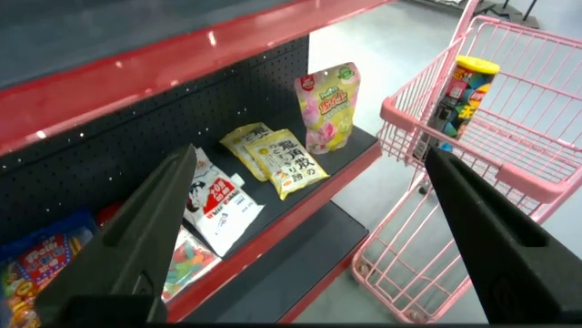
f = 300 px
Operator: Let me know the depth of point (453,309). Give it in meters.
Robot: roughly 0.968 meters
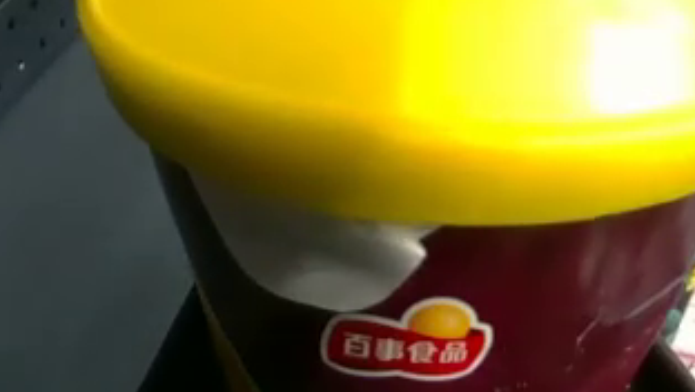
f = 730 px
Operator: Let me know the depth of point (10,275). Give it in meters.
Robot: roughly 0.312 meters
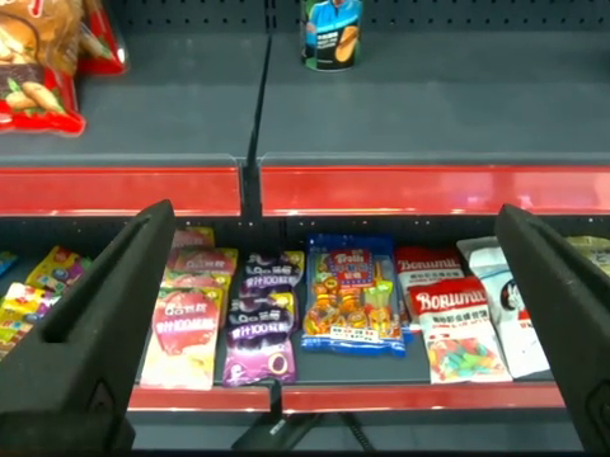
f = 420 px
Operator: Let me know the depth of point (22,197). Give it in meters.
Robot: roughly 0.347 meters
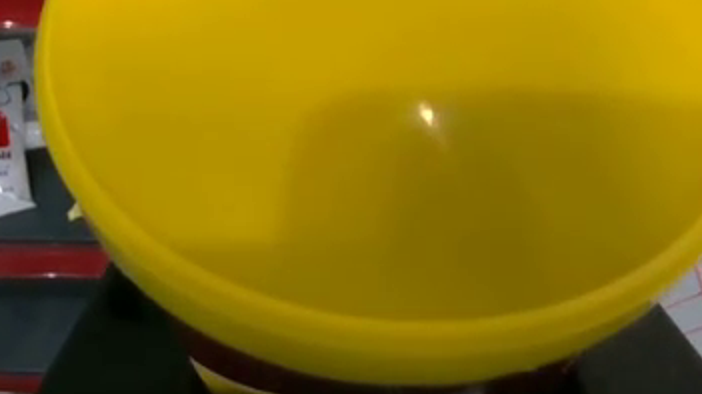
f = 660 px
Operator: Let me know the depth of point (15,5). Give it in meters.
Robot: roughly 0.342 meters
